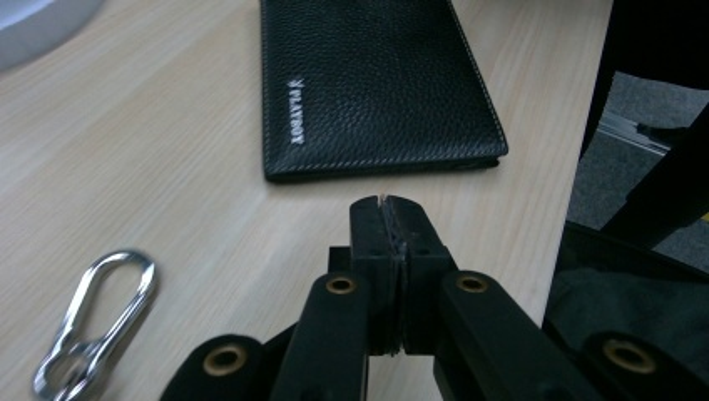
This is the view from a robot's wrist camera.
> Find the distance between the spot at pixel [438, 368] and the camera. (Unit: centimetres)
The camera sees the spot at pixel [438, 368] at a depth of 7.1 cm.
> I'd like the distance from the camera to the spot at pixel [186, 266]. (Unit: centimetres)
The depth of the spot at pixel [186, 266] is 12.5 cm.
> distance from camera to the spot at pixel [382, 149]? (Unit: centimetres)
The camera is separated from the spot at pixel [382, 149] by 14.5 cm.
> Depth to the spot at pixel [221, 102], please. (Unit: centimetres)
The range from the camera to the spot at pixel [221, 102] is 16.6 cm.
> Report the depth value at the spot at pixel [228, 171]. (Unit: centimetres)
The z-distance from the camera to the spot at pixel [228, 171] is 14.7 cm.
> Tell me how far into the scene the spot at pixel [515, 62] sits, measured from the camera. (Unit: centimetres)
Looking through the camera, the spot at pixel [515, 62] is about 20.3 cm away.
> what depth is the spot at pixel [194, 52] at
(Unit: centimetres)
Measured from the camera, the spot at pixel [194, 52] is 18.2 cm away.
> Give an estimate of the distance between the spot at pixel [515, 62] and the spot at pixel [194, 52]. (Unit: centimetres)
Straight-line distance, the spot at pixel [515, 62] to the spot at pixel [194, 52]: 17.2 cm.
